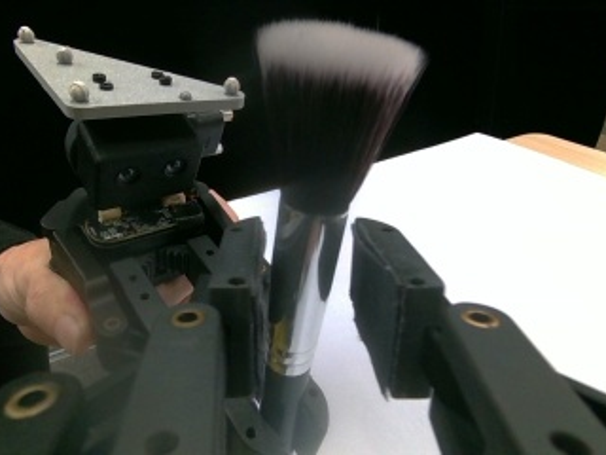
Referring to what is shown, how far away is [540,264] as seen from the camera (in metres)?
0.352

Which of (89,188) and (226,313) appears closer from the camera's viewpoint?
(226,313)

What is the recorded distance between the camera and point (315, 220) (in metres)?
0.089

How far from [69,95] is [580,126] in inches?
53.39

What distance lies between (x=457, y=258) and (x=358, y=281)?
284mm

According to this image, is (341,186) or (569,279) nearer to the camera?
(341,186)

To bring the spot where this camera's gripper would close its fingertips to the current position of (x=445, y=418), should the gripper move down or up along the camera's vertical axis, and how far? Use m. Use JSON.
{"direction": "down", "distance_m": 0.027}

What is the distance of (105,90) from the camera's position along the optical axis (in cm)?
14.6

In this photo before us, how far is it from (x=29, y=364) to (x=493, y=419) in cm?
46.2

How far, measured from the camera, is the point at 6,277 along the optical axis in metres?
0.200

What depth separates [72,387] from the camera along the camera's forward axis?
0.058m

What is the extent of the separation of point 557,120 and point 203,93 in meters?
1.226

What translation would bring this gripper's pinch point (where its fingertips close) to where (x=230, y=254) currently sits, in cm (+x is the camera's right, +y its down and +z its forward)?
(-1.7, 0.0, -1.9)

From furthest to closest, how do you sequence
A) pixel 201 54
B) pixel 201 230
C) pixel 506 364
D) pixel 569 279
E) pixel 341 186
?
1. pixel 201 54
2. pixel 569 279
3. pixel 201 230
4. pixel 341 186
5. pixel 506 364

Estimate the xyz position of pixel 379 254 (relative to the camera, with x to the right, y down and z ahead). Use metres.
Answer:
(0.017, 0.006, 0.095)

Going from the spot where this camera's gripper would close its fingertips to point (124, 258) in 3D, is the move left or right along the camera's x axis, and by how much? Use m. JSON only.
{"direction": "left", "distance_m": 0.070}

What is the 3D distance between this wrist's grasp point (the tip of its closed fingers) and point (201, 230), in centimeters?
8.5

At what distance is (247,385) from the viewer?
86 mm

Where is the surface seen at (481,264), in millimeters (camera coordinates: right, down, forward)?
(151, 31, 361)

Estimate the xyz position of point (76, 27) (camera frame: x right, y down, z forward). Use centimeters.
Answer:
(-41.2, -36.4, 71.2)

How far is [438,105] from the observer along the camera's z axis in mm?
972

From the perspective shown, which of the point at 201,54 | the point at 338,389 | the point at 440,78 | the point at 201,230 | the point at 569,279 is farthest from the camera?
the point at 440,78

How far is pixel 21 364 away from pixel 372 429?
348 millimetres

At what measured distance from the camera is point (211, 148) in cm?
18.8

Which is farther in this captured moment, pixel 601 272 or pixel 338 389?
pixel 601 272

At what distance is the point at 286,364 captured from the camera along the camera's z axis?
11.1 centimetres

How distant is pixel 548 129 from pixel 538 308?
100.2 centimetres
